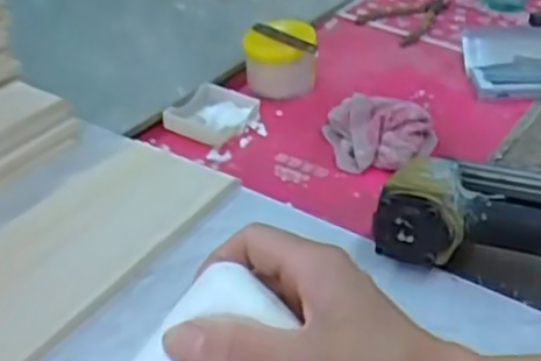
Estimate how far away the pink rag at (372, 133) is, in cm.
70.7
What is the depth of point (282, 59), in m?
0.772
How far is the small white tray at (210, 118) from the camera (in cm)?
74.6
